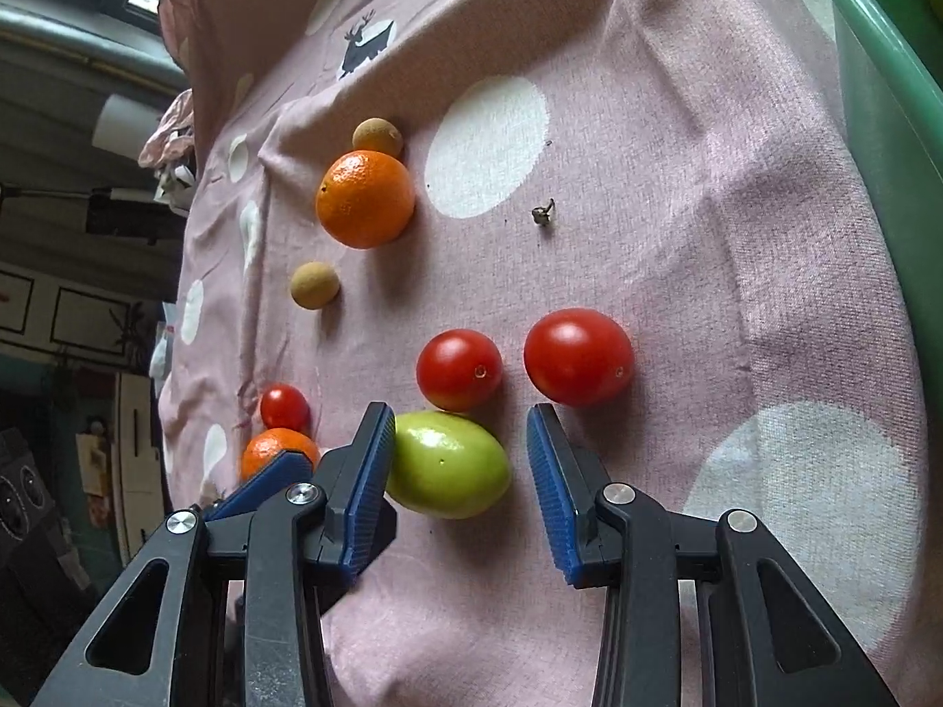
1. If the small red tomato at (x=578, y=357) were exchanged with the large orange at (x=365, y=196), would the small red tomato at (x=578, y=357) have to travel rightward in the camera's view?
no
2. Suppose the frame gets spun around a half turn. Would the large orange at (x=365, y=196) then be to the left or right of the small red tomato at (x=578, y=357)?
right
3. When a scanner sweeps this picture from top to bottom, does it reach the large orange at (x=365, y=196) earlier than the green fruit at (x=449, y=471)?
yes
